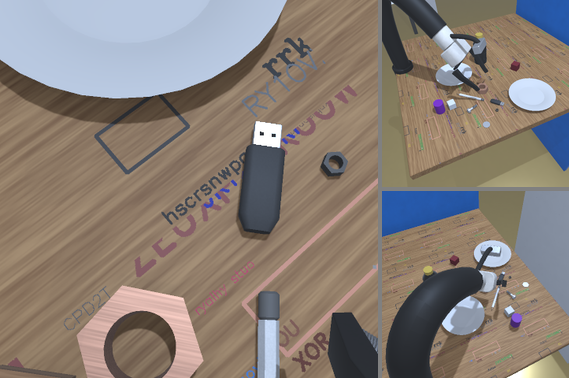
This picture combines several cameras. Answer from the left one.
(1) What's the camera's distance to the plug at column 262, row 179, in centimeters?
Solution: 18.4 cm
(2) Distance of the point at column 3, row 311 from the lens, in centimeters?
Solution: 17.7 cm
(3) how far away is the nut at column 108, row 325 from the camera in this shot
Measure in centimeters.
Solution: 15.6 cm
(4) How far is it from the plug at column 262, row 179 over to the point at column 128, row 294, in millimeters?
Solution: 71 mm
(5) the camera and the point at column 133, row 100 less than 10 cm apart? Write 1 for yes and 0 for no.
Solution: 0
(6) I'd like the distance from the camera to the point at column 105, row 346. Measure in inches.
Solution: 6.2 in
